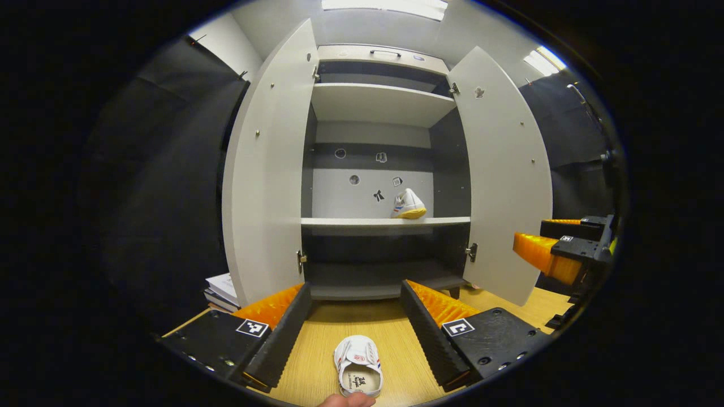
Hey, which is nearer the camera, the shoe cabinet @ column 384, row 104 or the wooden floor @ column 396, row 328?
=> The wooden floor
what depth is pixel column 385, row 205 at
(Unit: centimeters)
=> 71 centimeters
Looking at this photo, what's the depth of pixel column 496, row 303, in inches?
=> 15 inches
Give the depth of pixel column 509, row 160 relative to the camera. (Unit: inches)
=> 11 inches
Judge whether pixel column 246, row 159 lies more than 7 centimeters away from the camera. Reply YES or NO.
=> YES
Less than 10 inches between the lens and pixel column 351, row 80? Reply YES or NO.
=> NO
